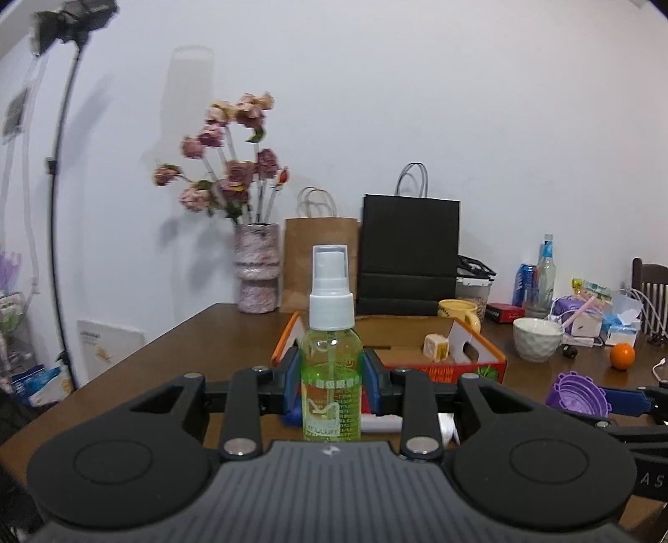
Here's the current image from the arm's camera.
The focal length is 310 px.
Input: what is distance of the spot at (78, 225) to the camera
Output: 0.959 m
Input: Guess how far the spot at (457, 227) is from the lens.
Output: 0.745 m
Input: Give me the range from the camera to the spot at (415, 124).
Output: 0.817 m
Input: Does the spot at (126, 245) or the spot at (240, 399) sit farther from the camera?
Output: The spot at (126, 245)
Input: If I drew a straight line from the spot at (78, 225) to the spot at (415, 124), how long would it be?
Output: 1.326 m
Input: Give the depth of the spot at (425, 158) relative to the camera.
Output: 0.833 m
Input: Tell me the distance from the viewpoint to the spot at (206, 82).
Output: 0.839 m
